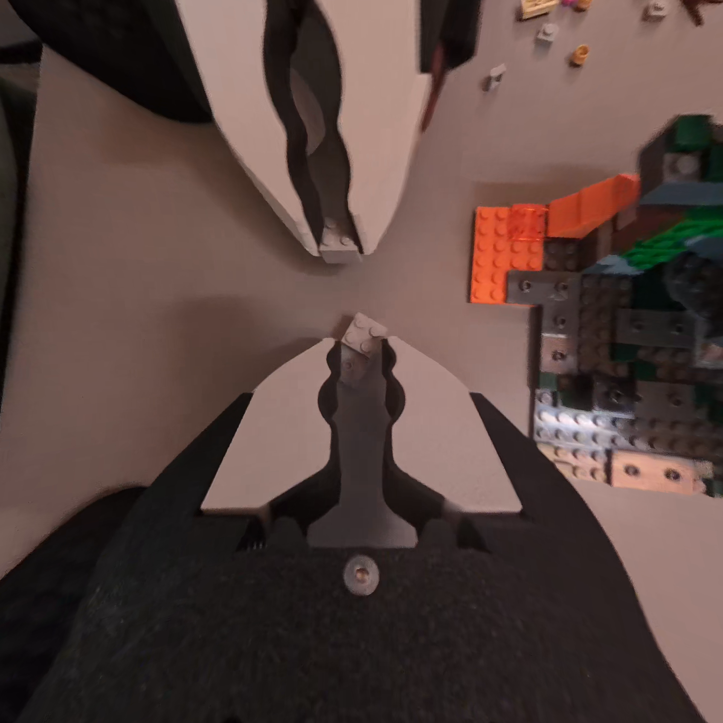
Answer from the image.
The point at (654, 481) is at a depth of 5.2 inches.
The point at (686, 157) is at a depth of 3.1 inches.
The point at (102, 110) is at a depth of 7.3 inches.
